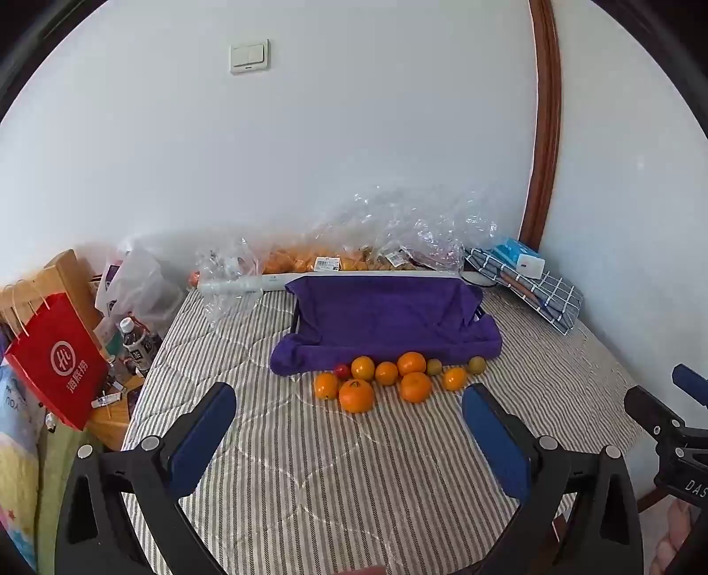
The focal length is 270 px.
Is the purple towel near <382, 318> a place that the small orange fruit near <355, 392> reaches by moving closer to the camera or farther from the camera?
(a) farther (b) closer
a
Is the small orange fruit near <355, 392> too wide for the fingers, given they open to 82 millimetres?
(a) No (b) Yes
a
